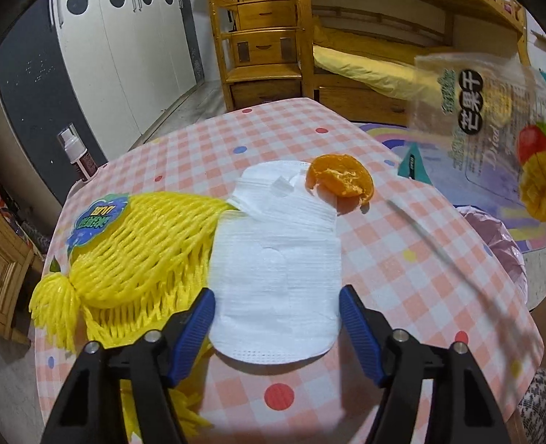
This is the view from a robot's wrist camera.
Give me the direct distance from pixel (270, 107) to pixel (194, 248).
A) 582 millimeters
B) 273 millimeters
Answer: B) 273 millimeters
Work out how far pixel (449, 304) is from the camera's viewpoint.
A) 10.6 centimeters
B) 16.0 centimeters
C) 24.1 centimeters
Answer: A) 10.6 centimeters
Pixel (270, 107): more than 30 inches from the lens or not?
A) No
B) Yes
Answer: A) No
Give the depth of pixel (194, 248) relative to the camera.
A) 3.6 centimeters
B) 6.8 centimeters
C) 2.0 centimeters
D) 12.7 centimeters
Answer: D) 12.7 centimeters
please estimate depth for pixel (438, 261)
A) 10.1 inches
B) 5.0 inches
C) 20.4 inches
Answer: B) 5.0 inches
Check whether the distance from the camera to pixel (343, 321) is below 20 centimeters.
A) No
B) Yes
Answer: B) Yes
